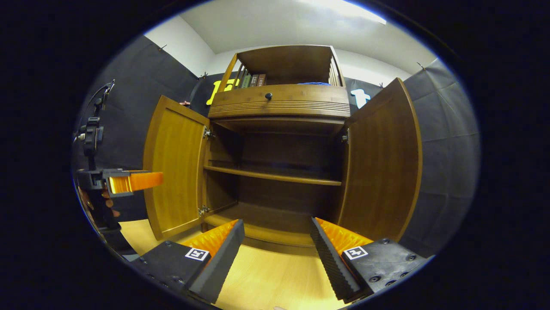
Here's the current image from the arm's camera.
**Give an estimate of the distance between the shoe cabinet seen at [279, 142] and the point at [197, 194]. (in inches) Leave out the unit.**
22.6

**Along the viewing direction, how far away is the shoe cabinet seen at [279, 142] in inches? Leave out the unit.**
33.2

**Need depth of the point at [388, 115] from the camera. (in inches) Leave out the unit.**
7.5

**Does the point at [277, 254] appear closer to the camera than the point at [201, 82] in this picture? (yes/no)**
yes

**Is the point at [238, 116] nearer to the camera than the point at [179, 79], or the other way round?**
point at [238, 116]

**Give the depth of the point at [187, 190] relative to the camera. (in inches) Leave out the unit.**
18.2

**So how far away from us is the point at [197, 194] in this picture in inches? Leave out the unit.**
20.0

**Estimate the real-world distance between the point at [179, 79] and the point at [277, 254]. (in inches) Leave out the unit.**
64.1

